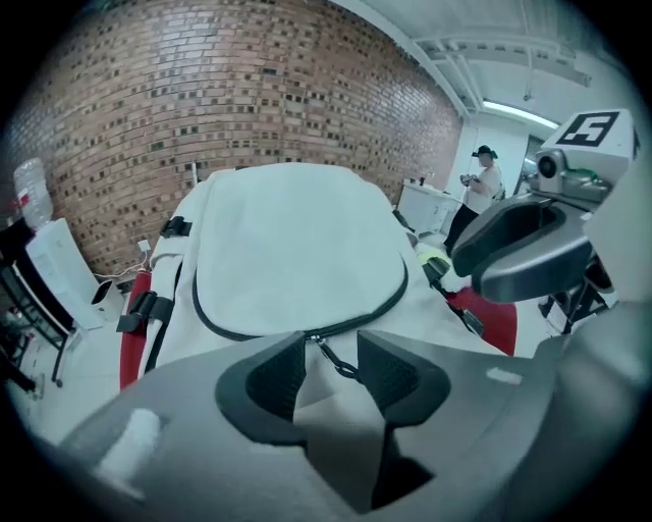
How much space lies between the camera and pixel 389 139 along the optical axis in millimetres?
1399

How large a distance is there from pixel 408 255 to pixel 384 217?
0.214 ft

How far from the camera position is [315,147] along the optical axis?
3.615 feet

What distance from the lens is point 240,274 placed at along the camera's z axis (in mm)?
139

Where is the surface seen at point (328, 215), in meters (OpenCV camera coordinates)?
(0.000, -0.052, 0.190)

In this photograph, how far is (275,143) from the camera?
93.7cm

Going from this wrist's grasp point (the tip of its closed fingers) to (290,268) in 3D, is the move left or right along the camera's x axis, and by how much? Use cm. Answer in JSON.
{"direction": "left", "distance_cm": 4.5}

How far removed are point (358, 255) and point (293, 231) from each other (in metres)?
0.077

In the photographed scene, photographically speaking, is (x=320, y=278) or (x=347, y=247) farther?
(x=347, y=247)

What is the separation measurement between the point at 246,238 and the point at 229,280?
2.00 inches

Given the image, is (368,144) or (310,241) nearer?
(310,241)

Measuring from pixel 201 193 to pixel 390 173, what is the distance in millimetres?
2015

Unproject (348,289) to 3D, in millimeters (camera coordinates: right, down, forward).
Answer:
(20, 32, 146)

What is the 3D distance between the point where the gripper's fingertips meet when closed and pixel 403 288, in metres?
0.089

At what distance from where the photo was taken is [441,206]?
197.3 centimetres

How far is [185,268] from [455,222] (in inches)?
92.24

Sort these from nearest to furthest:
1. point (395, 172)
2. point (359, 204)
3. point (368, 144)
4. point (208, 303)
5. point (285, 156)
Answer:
point (208, 303) → point (359, 204) → point (285, 156) → point (368, 144) → point (395, 172)

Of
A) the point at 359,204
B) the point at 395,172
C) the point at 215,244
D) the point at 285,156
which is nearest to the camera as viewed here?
the point at 215,244

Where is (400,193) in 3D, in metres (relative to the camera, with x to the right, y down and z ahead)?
(1.045, -0.916, 2.011)

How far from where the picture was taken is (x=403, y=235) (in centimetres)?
20.9

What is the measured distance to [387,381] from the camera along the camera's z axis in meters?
0.064

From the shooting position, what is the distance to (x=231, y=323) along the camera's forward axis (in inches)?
4.48

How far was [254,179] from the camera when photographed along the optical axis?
21.1 centimetres

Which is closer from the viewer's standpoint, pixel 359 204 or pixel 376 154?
pixel 359 204

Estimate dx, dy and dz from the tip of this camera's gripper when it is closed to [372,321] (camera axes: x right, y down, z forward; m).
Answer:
(0.033, 0.008, 0.025)

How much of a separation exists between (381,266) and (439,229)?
298.2 centimetres

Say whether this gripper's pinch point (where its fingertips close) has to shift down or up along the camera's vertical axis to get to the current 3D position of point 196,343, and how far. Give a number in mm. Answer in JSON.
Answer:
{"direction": "down", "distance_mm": 27}
